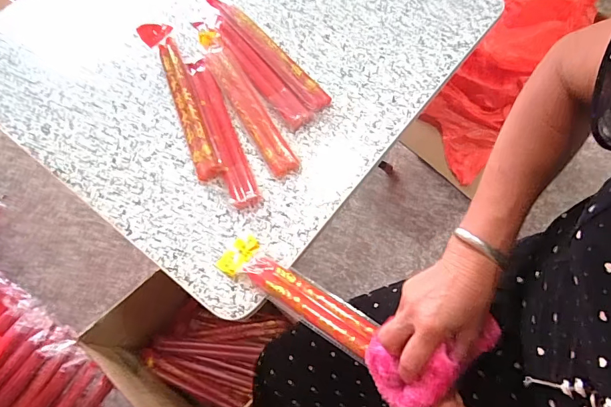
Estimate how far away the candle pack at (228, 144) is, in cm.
56.7
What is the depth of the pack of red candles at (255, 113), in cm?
58.7
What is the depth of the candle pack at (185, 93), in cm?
57.6
